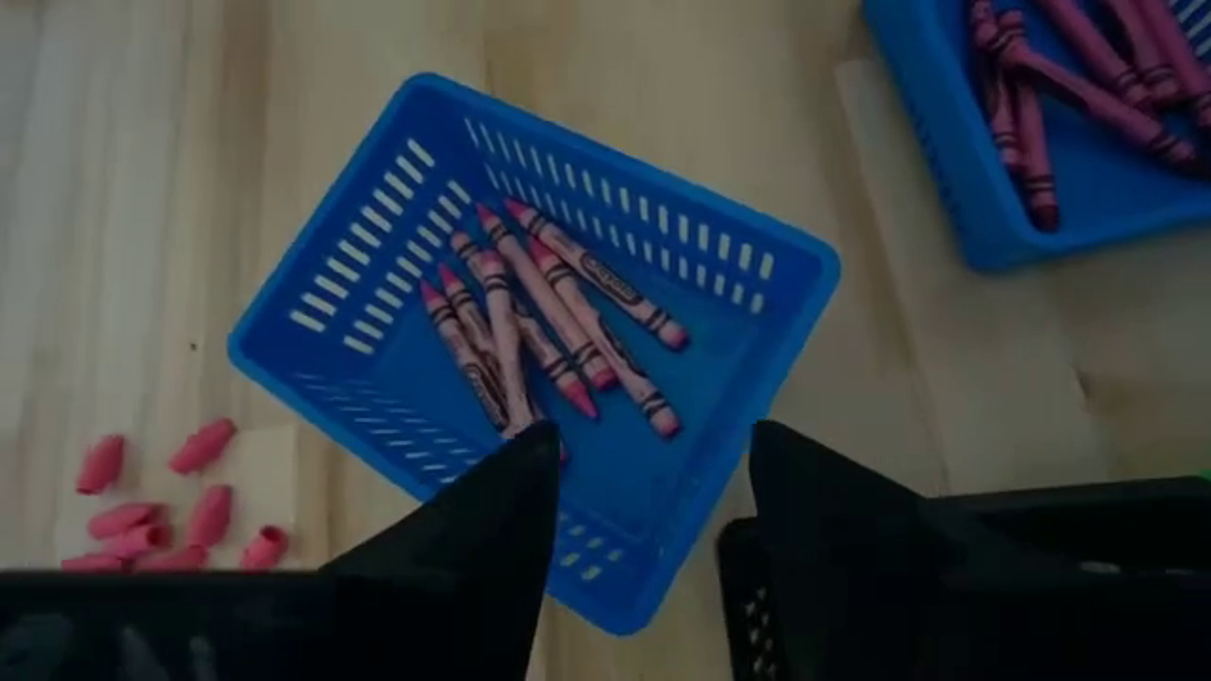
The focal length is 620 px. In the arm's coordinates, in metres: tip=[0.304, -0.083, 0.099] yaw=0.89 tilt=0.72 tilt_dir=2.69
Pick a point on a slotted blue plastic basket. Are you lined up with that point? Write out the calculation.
Slotted blue plastic basket: pixel (333, 341)
Where the gripper would land if lowered straight down: (688, 486)
Error right in the image ≈ -0.126 m
Error up in the image ≈ 0.057 m
Image right, in the arm's axes = (cos(yaw), sin(yaw)) = (cos(0.89), sin(0.89)) = (0.629, 0.777)
Image up, in the arm's axes = (-sin(yaw), cos(yaw)) = (-0.777, 0.629)
Move = error right * image right + error up * image up = -0.126 * (0.629, 0.777) + 0.057 * (-0.777, 0.629) = (-0.124, -0.062) m
Goal = tip + move = (0.304, -0.083) + (-0.124, -0.062) = (0.180, -0.145) m
Distance to move = sqrt((-0.124)^2 + (-0.062)^2) = 0.139 m
Lined up (within 0.02 m)? 0.139 >= 0.02, so no
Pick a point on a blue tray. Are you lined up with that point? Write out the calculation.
Blue tray: pixel (1124, 199)
Where the gripper would land if lowered straight down: (688, 486)
Error right in the image ≈ 0.144 m
Error up in the image ≈ 0.095 m
Image right, in the arm's axes = (cos(yaw), sin(yaw)) = (cos(0.89), sin(0.89)) = (0.629, 0.777)
Image up, in the arm's axes = (-sin(yaw), cos(yaw)) = (-0.777, 0.629)
Move = error right * image right + error up * image up = 0.144 * (0.629, 0.777) + 0.095 * (-0.777, 0.629) = (0.017, 0.172) m
Goal = tip + move = (0.304, -0.083) + (0.017, 0.172) = (0.321, 0.089) m
Distance to move = sqrt(0.017^2 + 0.172^2) = 0.173 m
Lined up (within 0.02 m)? 0.173 >= 0.02, so no
